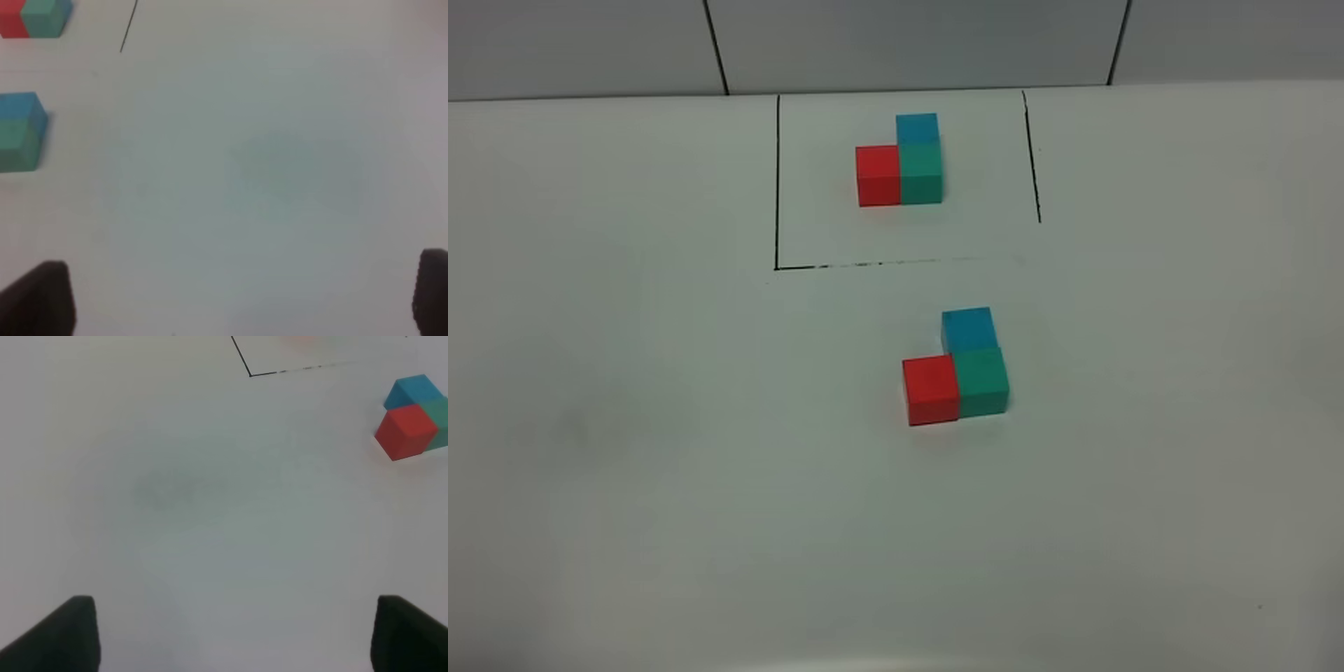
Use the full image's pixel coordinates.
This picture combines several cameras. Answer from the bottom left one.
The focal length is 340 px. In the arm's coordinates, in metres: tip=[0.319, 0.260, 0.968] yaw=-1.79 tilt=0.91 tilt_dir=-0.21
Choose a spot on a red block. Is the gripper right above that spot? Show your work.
Red block: at (406, 432)
Spot straight below the gripper: (224, 669)
Offset right in the image: about 0.199 m
Offset up in the image: about 0.233 m
Image right, in the arm's axes = (cos(yaw), sin(yaw)) = (cos(-1.79), sin(-1.79)) = (-0.217, -0.976)
Image up, in the arm's axes = (-sin(yaw), cos(yaw)) = (0.976, -0.217)
Move = offset right * image right + offset up * image up = 0.199 * (-0.217, -0.976) + 0.233 * (0.976, -0.217) = (0.184, -0.245) m
Target = tip + move = (0.319, 0.260) + (0.184, -0.245) = (0.503, 0.015) m
Distance to move = sqrt(0.184^2 + (-0.245)^2) = 0.306 m
Lined up (within 0.02 m)? 0.306 >= 0.02, so no
